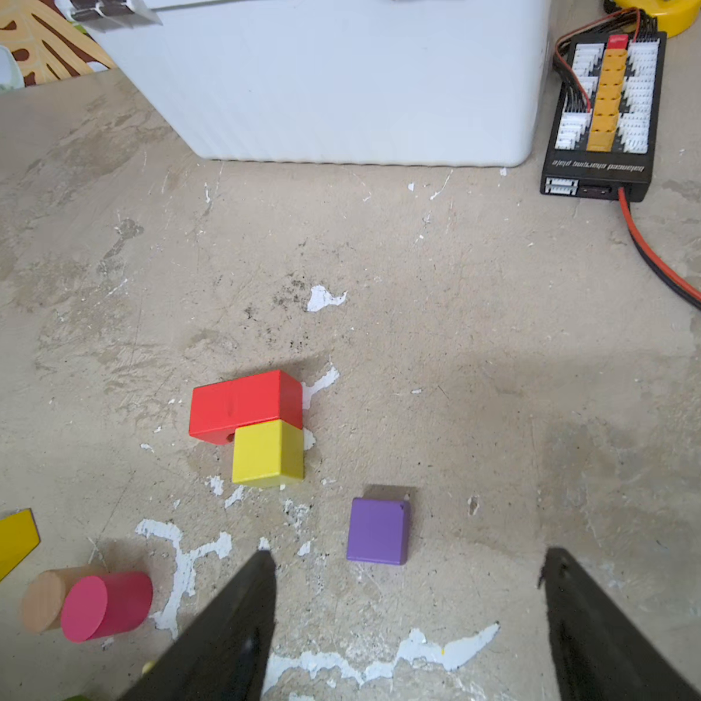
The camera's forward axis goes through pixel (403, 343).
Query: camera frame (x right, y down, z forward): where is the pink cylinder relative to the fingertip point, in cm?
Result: (-15.9, 7.9, 11.6)
